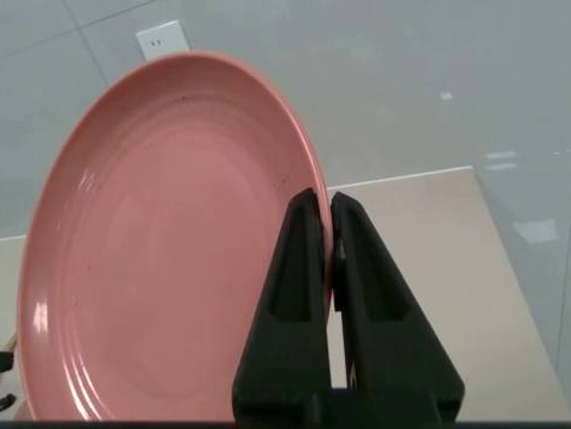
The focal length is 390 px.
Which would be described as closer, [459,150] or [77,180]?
[77,180]

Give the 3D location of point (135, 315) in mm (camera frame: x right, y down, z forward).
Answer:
(-64, 43, 167)

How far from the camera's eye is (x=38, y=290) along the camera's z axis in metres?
0.180

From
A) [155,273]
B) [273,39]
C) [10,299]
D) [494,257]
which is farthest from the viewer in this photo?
[10,299]

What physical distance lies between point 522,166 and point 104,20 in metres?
0.742

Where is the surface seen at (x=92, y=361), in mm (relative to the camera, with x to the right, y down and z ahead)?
(-84, 64, 170)

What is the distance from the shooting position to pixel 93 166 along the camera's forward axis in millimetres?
180

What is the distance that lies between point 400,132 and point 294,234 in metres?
0.609

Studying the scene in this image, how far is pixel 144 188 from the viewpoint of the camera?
0.171 metres

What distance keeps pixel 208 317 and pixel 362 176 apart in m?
0.609

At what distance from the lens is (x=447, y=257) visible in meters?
0.493

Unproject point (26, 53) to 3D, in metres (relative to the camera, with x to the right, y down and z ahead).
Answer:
(-0.459, -0.286, 0.698)

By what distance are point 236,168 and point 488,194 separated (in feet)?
2.166

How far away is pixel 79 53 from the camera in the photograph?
2.240 feet

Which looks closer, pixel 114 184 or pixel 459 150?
pixel 114 184

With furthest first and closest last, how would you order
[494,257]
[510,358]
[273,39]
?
[273,39], [494,257], [510,358]

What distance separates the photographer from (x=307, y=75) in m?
0.636

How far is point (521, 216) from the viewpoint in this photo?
70.0cm

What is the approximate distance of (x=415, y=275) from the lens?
483mm

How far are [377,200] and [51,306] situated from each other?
0.548m

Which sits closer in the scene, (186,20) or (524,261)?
(186,20)

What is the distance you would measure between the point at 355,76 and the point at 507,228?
0.407 metres

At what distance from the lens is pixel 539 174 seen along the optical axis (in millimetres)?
654
